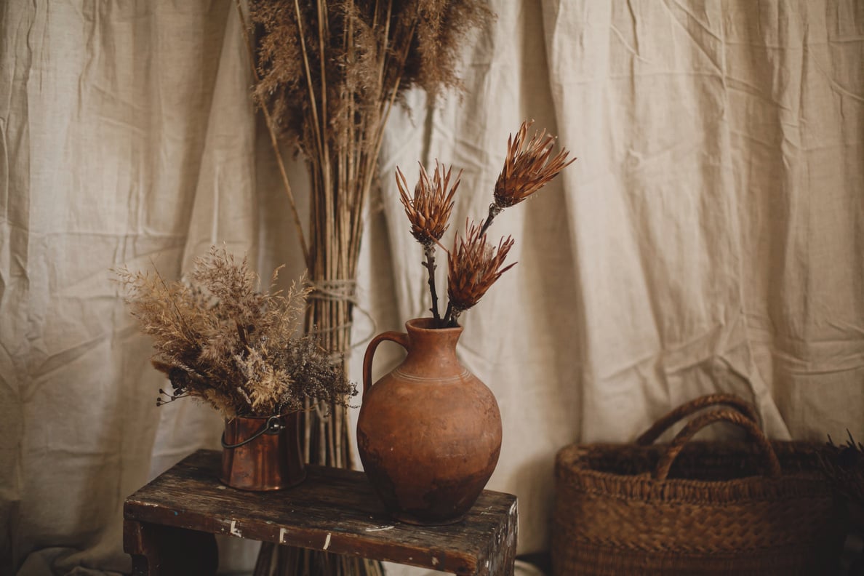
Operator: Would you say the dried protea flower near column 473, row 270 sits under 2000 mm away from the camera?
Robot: Yes
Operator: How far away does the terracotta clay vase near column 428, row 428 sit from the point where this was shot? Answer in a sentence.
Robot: The distance between the lens and the terracotta clay vase near column 428, row 428 is 105.3 cm.
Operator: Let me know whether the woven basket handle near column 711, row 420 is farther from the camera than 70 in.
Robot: No
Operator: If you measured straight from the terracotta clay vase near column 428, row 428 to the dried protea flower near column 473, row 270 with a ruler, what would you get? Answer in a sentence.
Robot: distance from the terracotta clay vase near column 428, row 428 to the dried protea flower near column 473, row 270 is roughly 19.4 cm
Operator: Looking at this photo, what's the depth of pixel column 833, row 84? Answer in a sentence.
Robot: Pixel column 833, row 84 appears at a camera distance of 136.9 cm.
